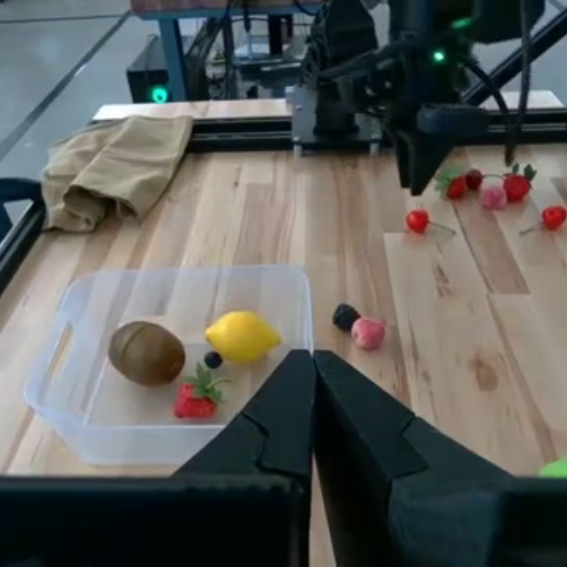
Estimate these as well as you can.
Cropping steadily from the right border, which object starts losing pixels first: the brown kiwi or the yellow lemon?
the yellow lemon

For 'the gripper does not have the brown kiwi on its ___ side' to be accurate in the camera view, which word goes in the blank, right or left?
right

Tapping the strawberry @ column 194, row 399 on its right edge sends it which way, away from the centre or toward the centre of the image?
away from the centre

